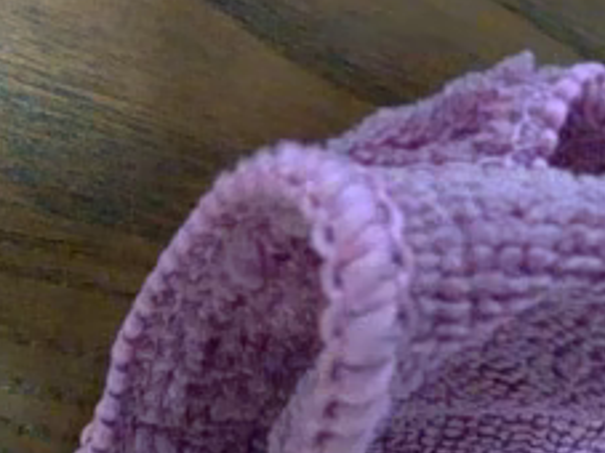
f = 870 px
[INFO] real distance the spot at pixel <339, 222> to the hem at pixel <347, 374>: 12 millimeters
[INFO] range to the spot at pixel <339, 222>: 63 millimeters
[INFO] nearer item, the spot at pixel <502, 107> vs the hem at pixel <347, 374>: the hem at pixel <347, 374>
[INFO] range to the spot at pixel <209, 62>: 81 millimeters
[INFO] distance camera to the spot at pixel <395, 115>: 86 millimeters
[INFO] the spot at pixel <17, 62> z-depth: 75 millimeters
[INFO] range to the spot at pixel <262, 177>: 69 millimeters
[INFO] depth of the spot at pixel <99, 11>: 77 millimeters
